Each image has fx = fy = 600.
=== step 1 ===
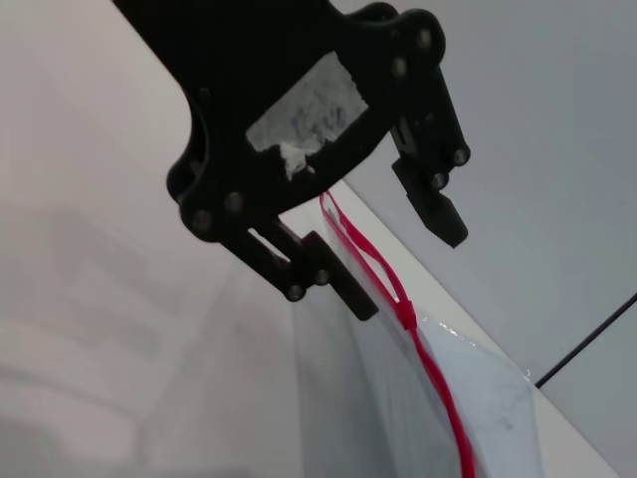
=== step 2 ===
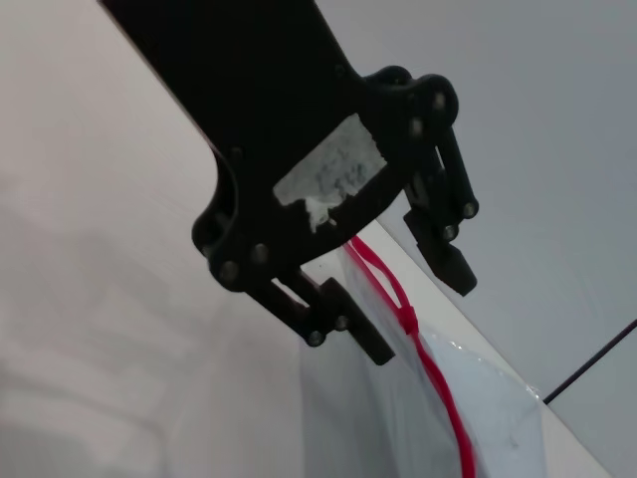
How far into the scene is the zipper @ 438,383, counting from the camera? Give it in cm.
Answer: 42.4
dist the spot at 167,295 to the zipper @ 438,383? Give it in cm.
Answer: 19.6
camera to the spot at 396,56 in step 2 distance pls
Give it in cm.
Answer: 50.8
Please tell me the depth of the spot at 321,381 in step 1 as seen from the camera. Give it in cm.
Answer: 36.5
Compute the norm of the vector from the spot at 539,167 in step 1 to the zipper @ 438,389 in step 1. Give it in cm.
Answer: 17.2
